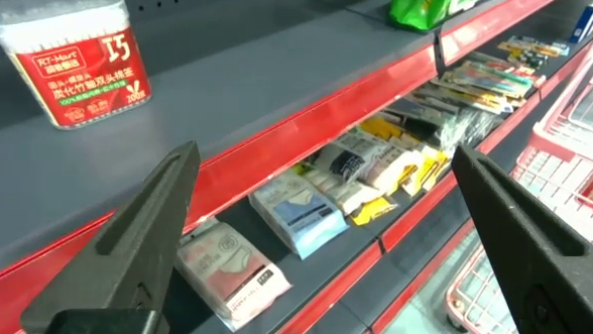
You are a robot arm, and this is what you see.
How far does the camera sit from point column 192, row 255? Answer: I'd say 63.1 centimeters.
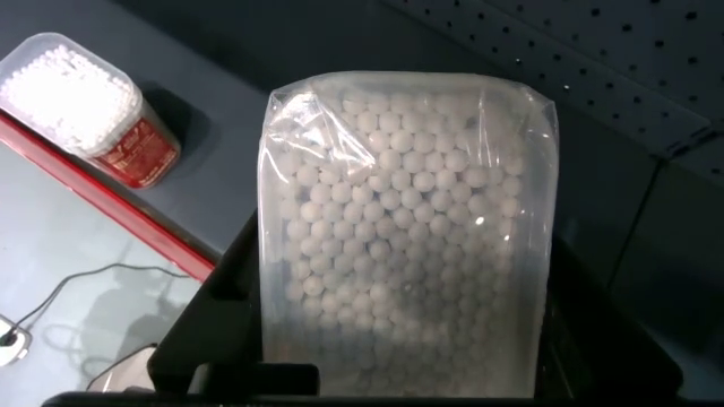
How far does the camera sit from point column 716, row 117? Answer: I'd say 28.8 centimeters.
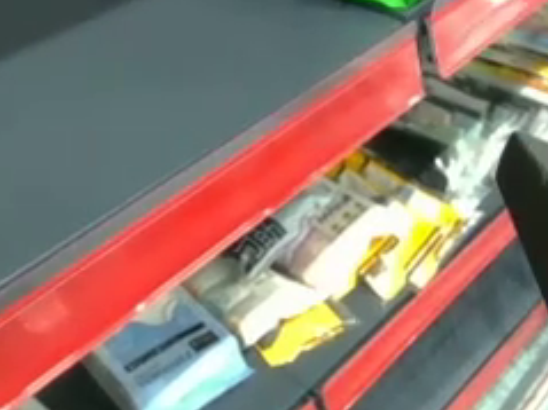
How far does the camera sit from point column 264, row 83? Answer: I'd say 41.7 centimeters.
